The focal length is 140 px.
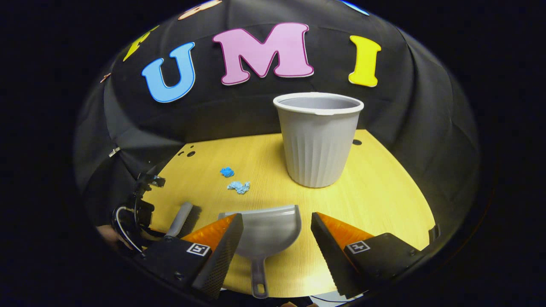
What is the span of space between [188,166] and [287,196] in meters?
0.474

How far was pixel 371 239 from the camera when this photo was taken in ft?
0.211

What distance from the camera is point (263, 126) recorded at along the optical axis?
2.091 feet

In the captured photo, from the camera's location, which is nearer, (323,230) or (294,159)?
(323,230)

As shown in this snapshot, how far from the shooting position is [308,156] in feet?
0.964

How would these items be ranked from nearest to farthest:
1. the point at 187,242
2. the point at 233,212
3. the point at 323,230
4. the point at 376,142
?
the point at 187,242 → the point at 323,230 → the point at 233,212 → the point at 376,142

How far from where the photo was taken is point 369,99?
1.524 ft

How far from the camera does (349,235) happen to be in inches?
3.34

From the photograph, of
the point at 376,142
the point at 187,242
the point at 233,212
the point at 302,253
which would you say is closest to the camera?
the point at 187,242

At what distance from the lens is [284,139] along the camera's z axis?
330 millimetres

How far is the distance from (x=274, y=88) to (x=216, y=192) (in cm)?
48.9

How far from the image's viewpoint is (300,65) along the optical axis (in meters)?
0.392

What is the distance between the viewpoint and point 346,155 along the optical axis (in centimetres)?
29.5

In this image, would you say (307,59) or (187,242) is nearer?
(187,242)

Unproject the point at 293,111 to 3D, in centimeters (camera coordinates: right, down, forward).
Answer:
(3.7, -9.4, 23.8)

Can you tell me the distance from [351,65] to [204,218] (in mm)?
807

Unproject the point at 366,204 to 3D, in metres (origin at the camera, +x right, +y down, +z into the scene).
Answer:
(0.241, 0.142, 0.277)

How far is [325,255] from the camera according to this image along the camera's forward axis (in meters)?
0.082

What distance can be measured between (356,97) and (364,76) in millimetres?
123

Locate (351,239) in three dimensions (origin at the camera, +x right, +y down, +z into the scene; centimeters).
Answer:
(6.3, 7.5, 7.7)

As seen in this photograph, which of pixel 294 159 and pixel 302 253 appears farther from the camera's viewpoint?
pixel 294 159

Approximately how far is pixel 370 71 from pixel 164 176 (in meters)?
1.102

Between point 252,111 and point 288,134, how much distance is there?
35.3 cm
